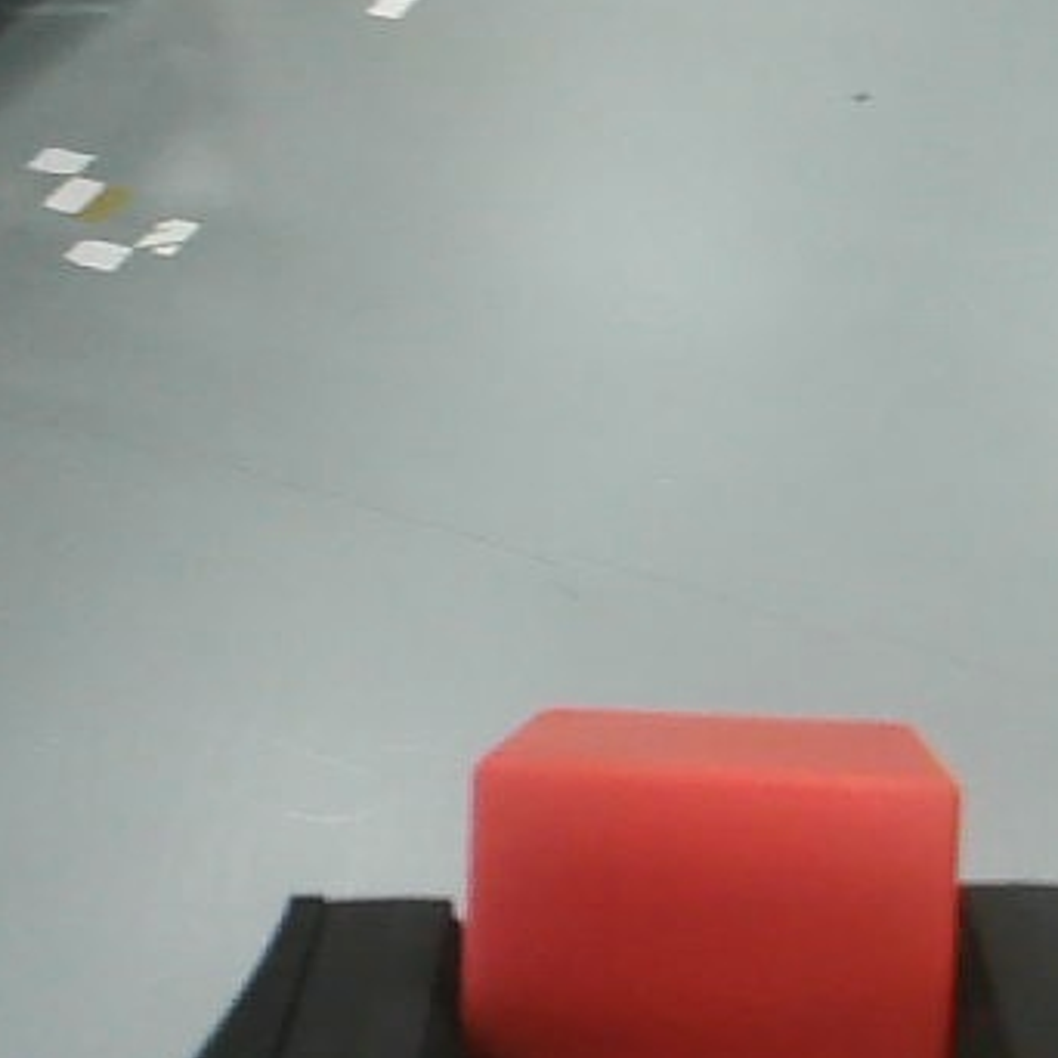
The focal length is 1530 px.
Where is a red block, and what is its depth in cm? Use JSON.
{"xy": [713, 941], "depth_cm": 11.6}
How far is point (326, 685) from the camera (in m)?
1.385
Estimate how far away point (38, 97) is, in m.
2.091
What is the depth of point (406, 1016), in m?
0.104
